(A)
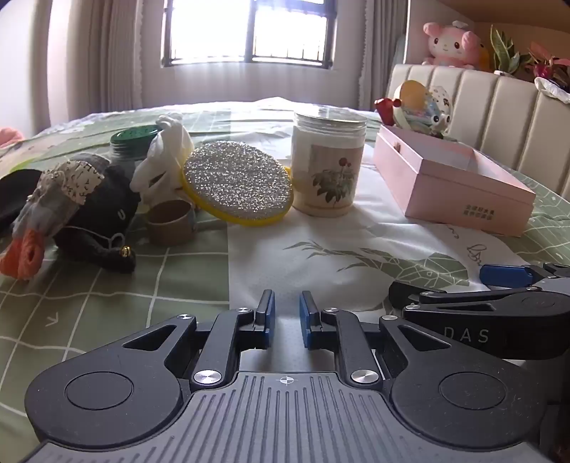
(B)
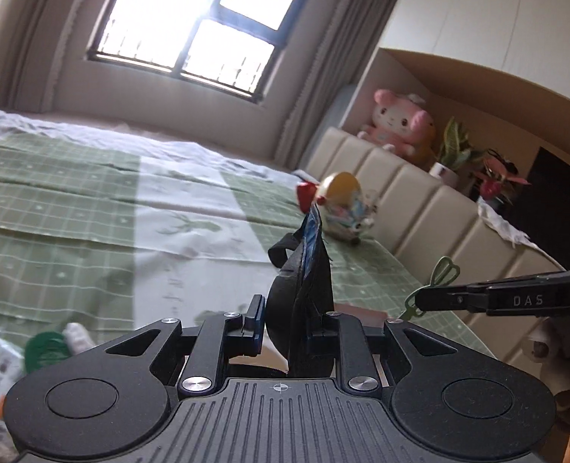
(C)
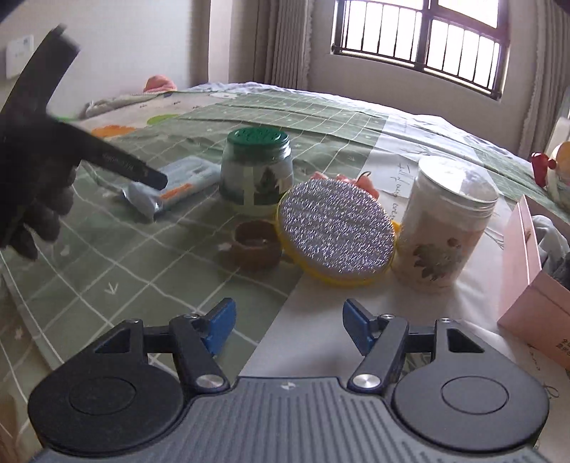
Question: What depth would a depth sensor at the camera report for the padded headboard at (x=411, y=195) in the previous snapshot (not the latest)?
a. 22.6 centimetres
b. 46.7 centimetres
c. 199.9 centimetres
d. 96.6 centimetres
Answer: d

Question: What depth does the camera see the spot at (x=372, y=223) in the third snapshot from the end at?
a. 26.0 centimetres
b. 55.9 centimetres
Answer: a

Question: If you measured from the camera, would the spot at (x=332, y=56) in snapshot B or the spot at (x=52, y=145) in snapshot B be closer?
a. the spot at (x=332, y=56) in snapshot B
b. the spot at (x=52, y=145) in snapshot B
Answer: b

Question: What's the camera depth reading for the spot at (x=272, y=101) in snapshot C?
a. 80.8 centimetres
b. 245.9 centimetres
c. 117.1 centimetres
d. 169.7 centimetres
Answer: a

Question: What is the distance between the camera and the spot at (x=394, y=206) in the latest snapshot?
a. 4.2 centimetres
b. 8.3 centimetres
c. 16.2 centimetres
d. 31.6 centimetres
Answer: d

